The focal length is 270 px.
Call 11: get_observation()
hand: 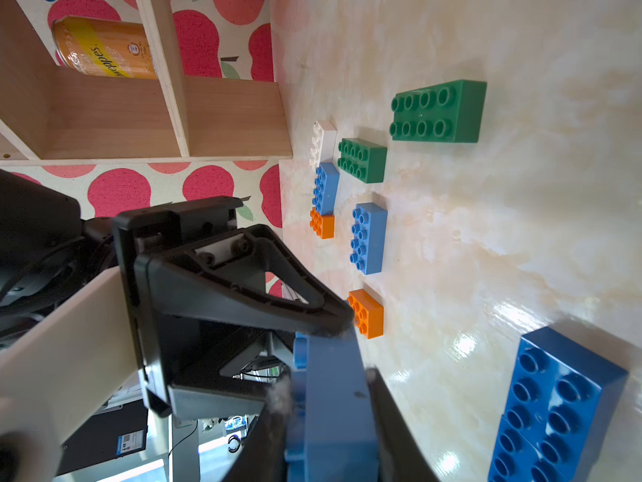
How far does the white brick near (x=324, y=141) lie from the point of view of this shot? 0.352 metres
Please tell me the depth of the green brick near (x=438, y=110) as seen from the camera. 0.162 metres
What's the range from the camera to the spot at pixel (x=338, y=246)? 0.382 metres
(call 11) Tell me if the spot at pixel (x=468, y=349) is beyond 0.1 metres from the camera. yep
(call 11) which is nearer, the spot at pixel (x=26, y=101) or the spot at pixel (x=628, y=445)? the spot at pixel (x=628, y=445)
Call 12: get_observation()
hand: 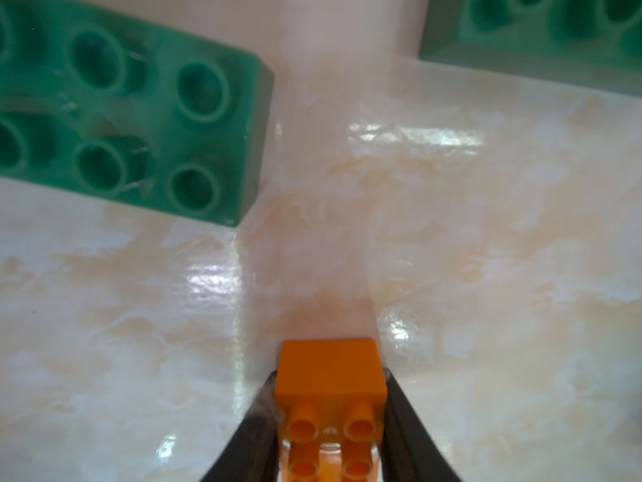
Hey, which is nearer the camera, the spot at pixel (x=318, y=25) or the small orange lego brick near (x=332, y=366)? the spot at pixel (x=318, y=25)
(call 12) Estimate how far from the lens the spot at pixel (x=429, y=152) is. 0.075 metres
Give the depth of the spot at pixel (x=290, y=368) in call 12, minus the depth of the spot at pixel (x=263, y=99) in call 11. -0.527 metres
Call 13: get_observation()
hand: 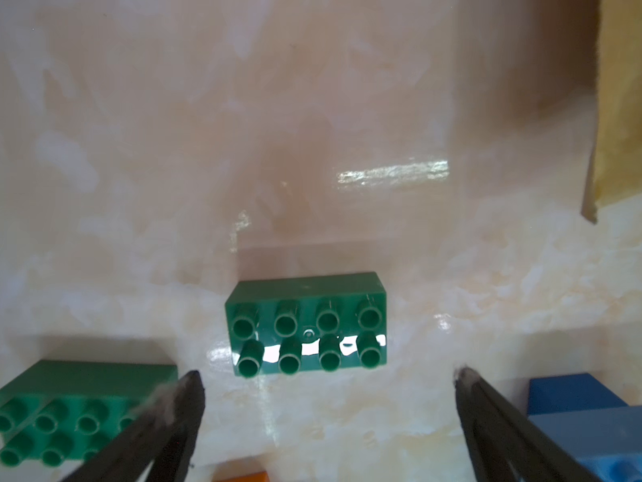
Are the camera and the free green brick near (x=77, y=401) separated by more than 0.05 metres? yep
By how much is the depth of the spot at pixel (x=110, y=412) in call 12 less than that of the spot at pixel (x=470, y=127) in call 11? 0.052 metres
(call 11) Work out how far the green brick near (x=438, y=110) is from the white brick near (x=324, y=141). 0.207 metres
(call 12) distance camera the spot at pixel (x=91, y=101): 0.049 metres
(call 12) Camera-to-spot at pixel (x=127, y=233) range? 0.080 metres
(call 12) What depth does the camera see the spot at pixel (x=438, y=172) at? 0.077 metres
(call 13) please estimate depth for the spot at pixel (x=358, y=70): 0.107 metres
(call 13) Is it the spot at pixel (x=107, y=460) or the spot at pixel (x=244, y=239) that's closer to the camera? the spot at pixel (x=107, y=460)
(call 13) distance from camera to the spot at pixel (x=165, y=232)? 0.120 metres
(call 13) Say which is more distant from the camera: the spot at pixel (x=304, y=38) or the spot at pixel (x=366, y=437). the spot at pixel (x=366, y=437)
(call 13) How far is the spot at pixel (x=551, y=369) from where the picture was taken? 0.142 metres
